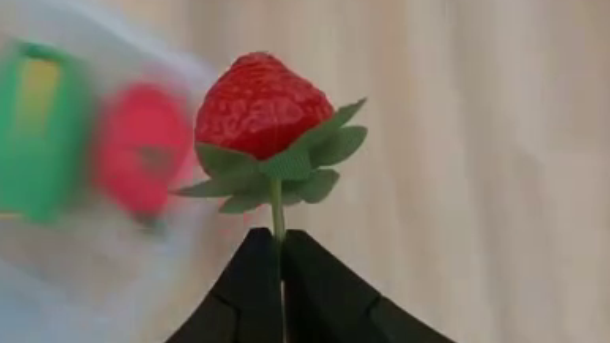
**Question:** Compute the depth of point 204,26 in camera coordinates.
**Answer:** About 10.9 inches

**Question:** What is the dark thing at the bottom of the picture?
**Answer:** It is the black gripper.

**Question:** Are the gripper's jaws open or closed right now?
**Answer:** The gripper's jaws look closed, with their tips together around a thin stem.

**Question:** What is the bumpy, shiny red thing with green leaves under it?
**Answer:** It looks like an artificial strawberry on a stem.

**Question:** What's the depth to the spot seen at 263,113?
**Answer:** About 4.6 inches

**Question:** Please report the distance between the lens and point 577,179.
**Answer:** About 11.1 inches

